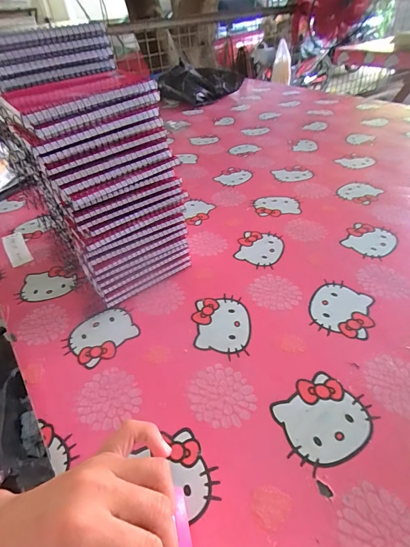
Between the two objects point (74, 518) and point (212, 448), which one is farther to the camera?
point (212, 448)

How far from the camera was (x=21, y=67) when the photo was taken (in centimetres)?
33.2

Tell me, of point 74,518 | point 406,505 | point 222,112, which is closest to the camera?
point 74,518

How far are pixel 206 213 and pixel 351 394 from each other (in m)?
0.38

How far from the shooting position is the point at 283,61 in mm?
1772

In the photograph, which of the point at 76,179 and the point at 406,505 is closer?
the point at 406,505

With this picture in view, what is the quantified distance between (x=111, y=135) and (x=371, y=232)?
1.327 ft

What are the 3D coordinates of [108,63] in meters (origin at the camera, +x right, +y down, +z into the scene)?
(-0.113, -0.246, 0.376)

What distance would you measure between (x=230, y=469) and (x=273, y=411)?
64 mm

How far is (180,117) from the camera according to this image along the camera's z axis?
3.477ft

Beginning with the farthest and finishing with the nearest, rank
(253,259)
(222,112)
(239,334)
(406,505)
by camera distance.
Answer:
(222,112)
(253,259)
(239,334)
(406,505)

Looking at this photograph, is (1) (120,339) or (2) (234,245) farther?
(2) (234,245)

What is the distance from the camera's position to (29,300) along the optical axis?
44.7 centimetres

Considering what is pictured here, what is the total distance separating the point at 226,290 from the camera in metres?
0.42

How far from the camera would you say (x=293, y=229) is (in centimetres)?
52.3

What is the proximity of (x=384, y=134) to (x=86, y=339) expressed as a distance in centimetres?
85.7

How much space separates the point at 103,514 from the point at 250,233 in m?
0.42

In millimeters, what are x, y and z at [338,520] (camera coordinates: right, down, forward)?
(100, 184, 239)

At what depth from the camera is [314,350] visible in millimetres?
349

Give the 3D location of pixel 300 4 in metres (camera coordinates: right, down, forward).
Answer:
(0.490, -1.388, 1.649)

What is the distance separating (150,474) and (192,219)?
435 millimetres

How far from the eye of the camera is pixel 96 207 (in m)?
0.34

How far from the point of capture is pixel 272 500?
0.822 ft
